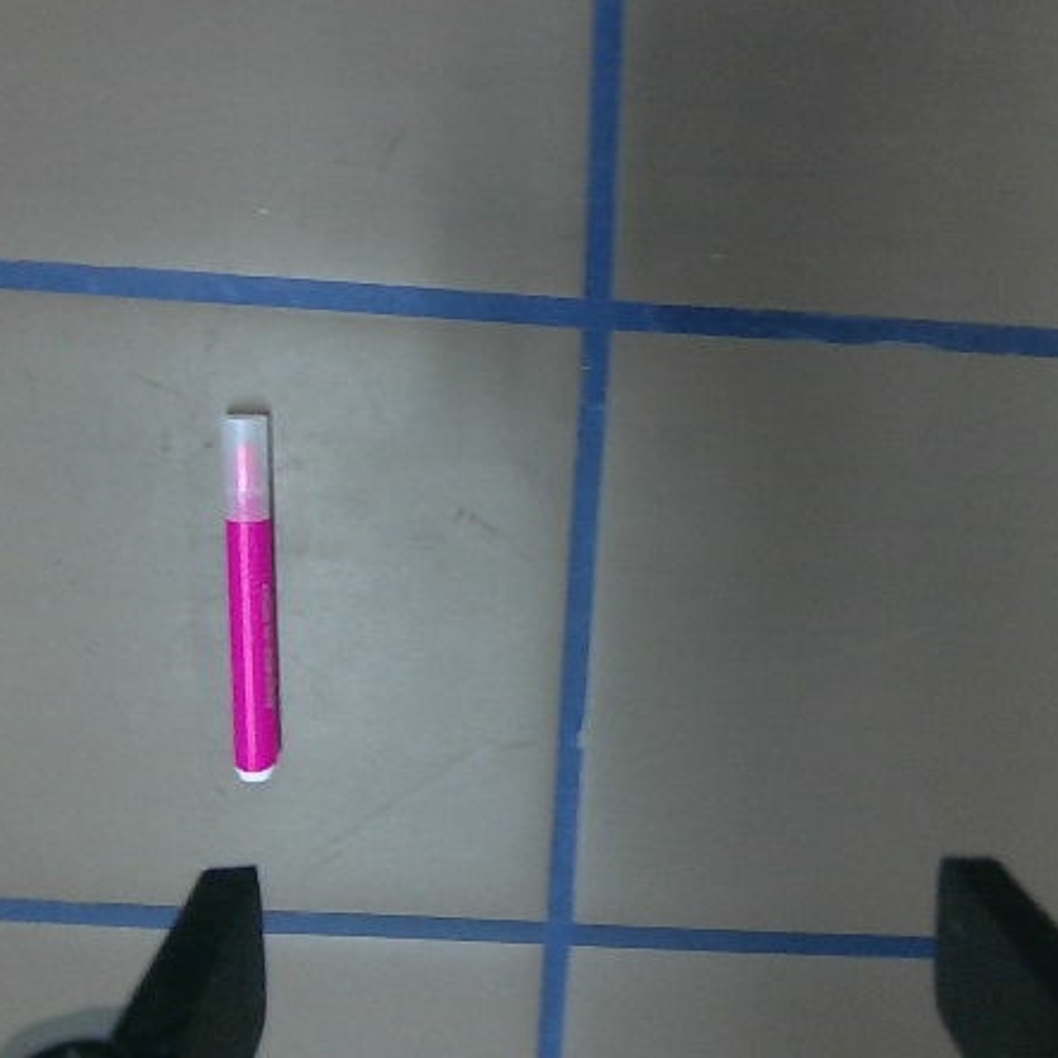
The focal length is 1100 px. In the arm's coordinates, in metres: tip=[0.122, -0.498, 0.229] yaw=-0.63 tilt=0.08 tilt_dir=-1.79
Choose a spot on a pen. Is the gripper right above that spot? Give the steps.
Pen: pixel (253, 594)
Going straight down, the gripper lands at: (524, 527)
Offset right in the image ≈ -0.097 m
Offset up in the image ≈ -0.020 m
Image right, in the arm's axes = (cos(yaw), sin(yaw)) = (cos(-0.63), sin(-0.63)) = (0.808, -0.589)
Image up, in the arm's axes = (-sin(yaw), cos(yaw)) = (0.589, 0.808)
Move = offset right × image right + offset up × image up = -0.097 × (0.808, -0.589) + (-0.020) × (0.589, 0.808) = (-0.090, 0.041) m
New position = tip + move = (0.122, -0.498) + (-0.090, 0.041) = (0.032, -0.457) m
Distance to move = √((-0.090)² + 0.041²) = 0.099 m
Lined up (within 0.02 m)? 0.099 ≥ 0.02, so no
